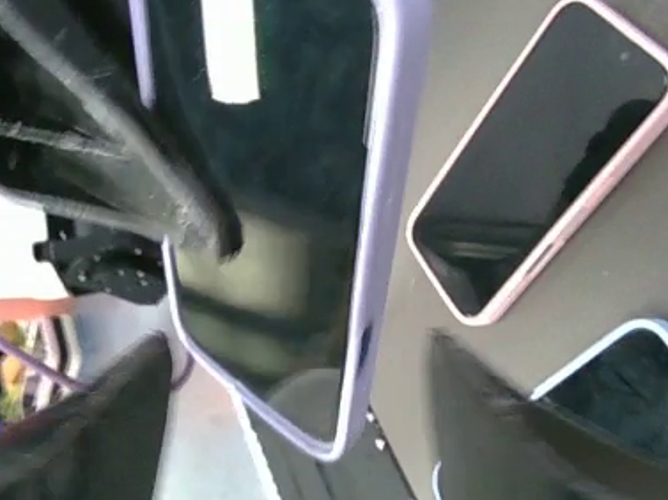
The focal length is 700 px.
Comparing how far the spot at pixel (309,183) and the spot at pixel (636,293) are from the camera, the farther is the spot at pixel (636,293).
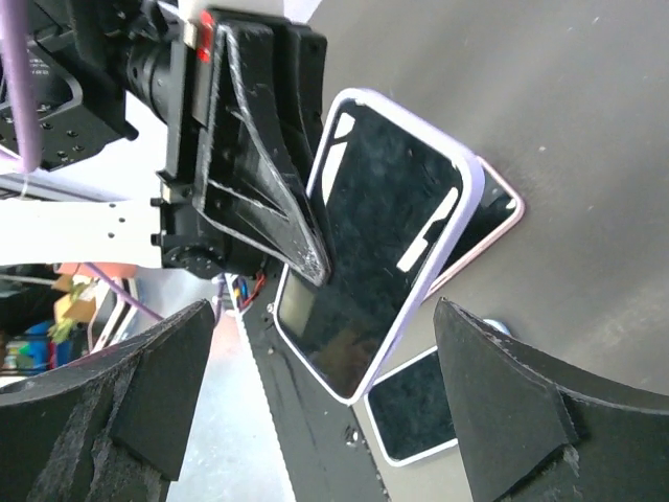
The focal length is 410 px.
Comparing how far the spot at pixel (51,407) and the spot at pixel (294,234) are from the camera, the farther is the spot at pixel (294,234).
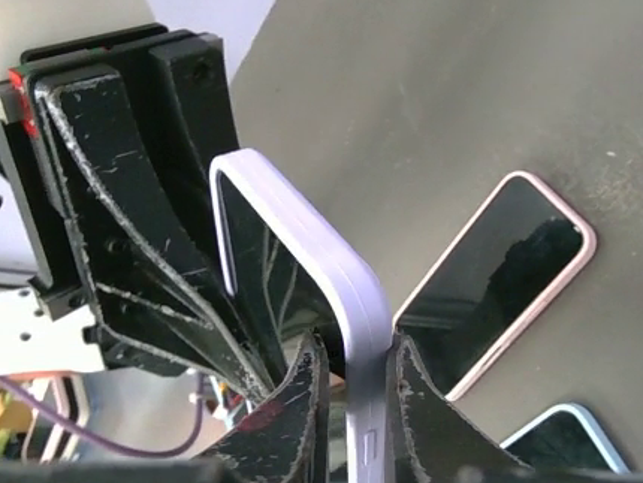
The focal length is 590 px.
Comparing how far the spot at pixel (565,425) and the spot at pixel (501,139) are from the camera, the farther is the spot at pixel (501,139).
